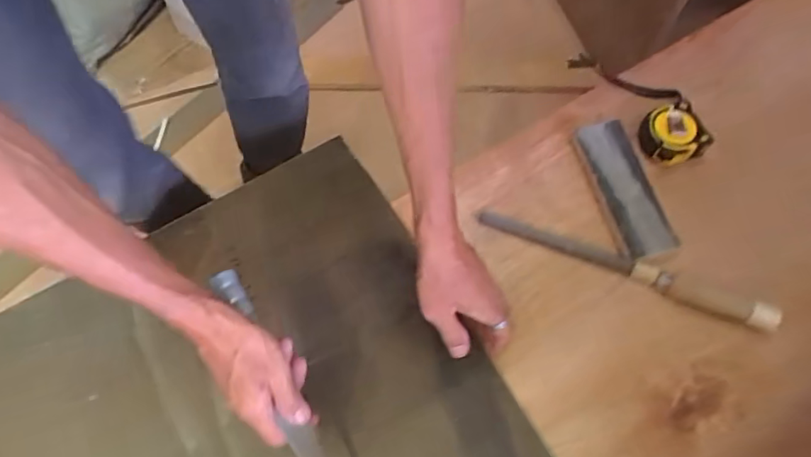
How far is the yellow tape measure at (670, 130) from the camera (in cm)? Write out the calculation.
Endpoints: (637, 136), (713, 136)
Real size ≈ 9.4 cm
Size in pixels = 713 − 637 = 76 px
Focal length ≈ 540 px
Depth = focal length × real size ÷ size in pixels = 540 × 9.4 ÷ 76 = 66.8 cm
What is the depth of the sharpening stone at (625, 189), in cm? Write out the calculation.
Endpoints: (590, 123), (656, 258)
Real size ≈ 18.2 cm
Size in pixels = √((656 − 590)² + (258 − 123)²) = 150 px
Depth = focal length × real size ÷ size in pixels = 540 × 18.2 ÷ 150 = 65.5 cm
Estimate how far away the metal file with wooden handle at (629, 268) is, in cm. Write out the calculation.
Endpoints: (476, 218), (781, 324)
Real size ≈ 37.8 cm
Size in pixels = √((781 − 476)² + (324 − 218)²) = 323 px
Depth = focal length × real size ÷ size in pixels = 540 × 37.8 ÷ 323 = 63.2 cm
